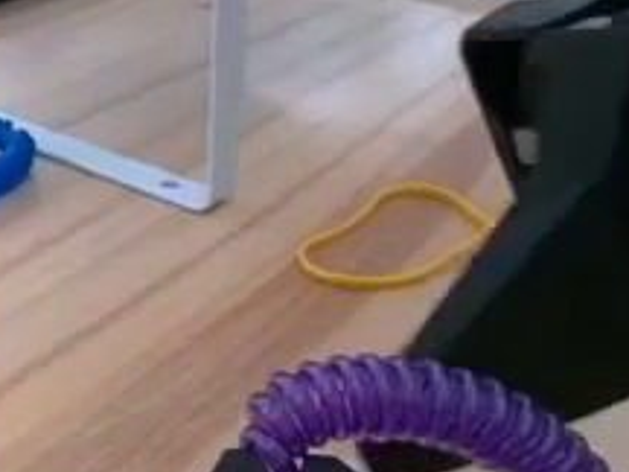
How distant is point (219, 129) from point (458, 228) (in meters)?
0.082

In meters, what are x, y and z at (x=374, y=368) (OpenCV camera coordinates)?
(0.007, 0.015, 0.109)

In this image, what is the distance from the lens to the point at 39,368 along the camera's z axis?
22.6 cm

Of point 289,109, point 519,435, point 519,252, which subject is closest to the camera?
point 519,435

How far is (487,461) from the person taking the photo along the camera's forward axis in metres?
0.109

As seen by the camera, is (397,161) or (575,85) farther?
(397,161)

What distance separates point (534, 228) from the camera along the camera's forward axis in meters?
0.147

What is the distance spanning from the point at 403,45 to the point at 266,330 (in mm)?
247

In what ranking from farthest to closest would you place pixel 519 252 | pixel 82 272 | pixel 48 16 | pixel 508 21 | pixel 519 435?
pixel 48 16, pixel 82 272, pixel 508 21, pixel 519 252, pixel 519 435

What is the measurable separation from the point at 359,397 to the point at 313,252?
0.183 m

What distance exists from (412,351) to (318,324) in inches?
4.63

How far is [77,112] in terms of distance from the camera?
36.6cm

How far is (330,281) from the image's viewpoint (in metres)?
0.273

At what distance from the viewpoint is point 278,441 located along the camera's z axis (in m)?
0.104

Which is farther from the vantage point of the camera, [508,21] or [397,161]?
[397,161]

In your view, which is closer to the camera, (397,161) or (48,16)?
(397,161)

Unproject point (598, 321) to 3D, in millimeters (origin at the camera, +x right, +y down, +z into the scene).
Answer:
(44, 14, 152)

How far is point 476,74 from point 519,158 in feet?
0.066

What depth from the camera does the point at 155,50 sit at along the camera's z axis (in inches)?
16.99

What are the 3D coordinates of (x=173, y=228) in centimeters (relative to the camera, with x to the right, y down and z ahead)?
(-4.4, -0.2, 29.2)

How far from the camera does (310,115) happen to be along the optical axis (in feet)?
1.246

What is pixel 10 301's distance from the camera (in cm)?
25.0

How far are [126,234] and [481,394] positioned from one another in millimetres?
195
